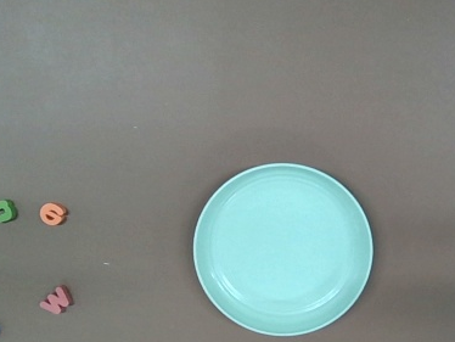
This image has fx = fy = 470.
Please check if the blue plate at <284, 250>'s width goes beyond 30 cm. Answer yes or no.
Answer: no
